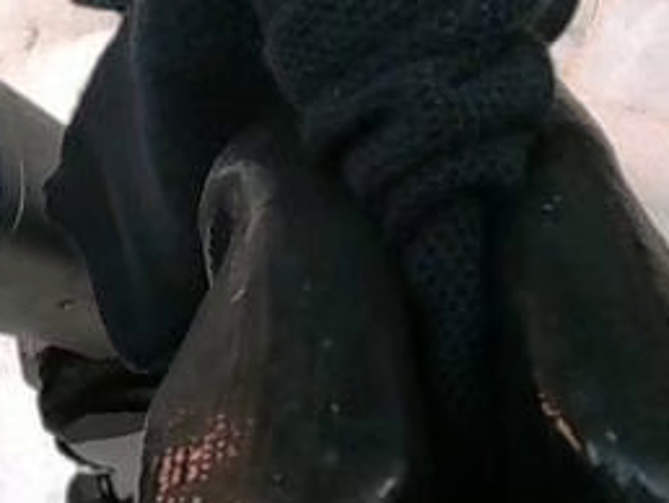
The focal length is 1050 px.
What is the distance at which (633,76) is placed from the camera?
1.011m

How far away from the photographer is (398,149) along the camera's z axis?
65 mm

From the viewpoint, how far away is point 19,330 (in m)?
0.374

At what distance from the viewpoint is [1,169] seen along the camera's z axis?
1.033 feet

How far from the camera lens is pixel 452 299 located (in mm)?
62

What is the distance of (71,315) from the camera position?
1.221ft

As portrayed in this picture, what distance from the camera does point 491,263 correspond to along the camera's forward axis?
63mm

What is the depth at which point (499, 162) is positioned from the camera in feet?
0.211
